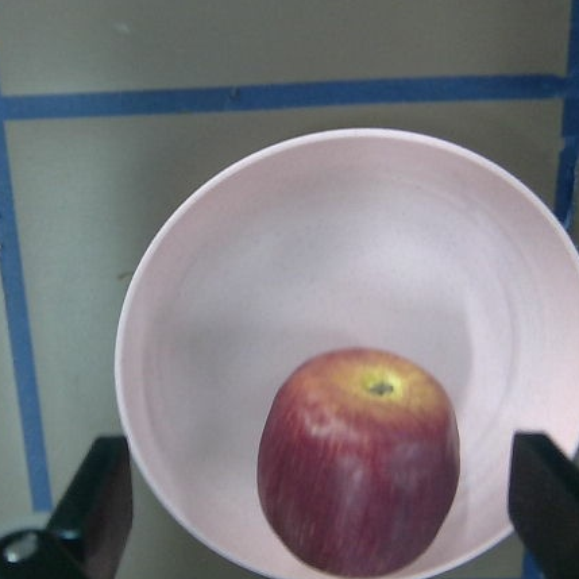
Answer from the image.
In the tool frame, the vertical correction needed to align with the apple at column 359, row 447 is 2 cm down.
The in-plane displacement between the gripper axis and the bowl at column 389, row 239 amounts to 3 cm to the right and 4 cm up.
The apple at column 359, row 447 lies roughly 5 cm from the fingertips.
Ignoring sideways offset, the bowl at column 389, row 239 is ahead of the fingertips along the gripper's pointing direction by 12 cm.
